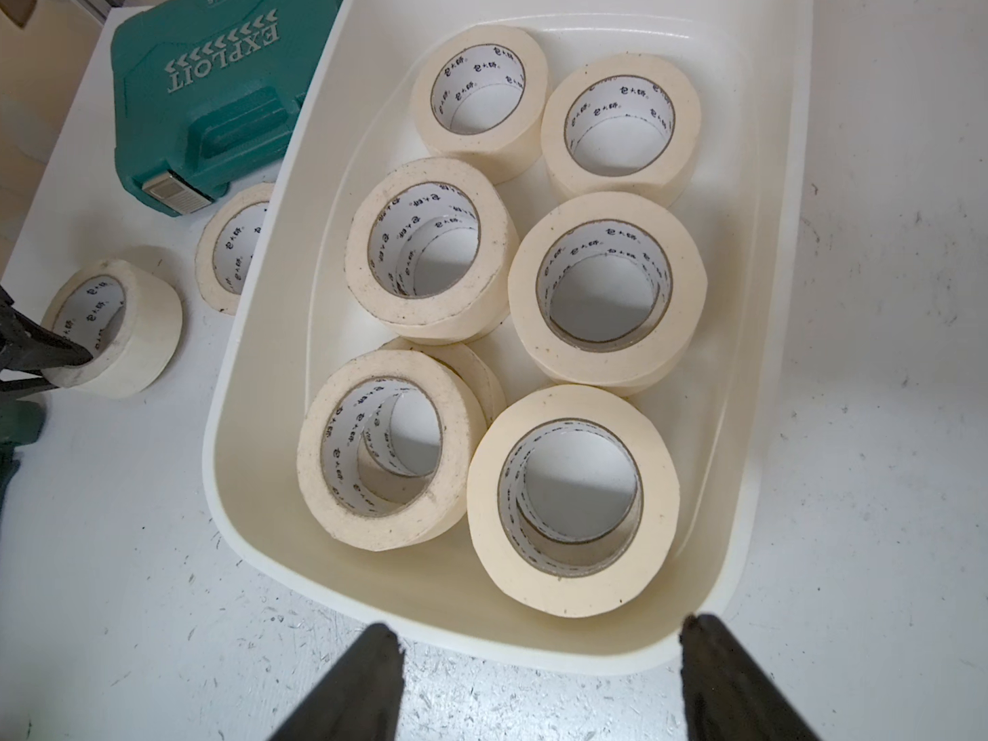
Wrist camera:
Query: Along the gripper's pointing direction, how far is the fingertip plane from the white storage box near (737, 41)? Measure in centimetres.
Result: Roughly 36.8 centimetres
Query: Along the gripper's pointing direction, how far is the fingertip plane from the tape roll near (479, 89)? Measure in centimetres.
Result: Roughly 41.7 centimetres
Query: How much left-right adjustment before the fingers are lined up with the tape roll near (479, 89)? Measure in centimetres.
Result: Left: 4.8 centimetres
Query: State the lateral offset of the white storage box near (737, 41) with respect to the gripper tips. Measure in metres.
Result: Right: 0.158 metres
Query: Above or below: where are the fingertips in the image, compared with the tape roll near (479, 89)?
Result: Below
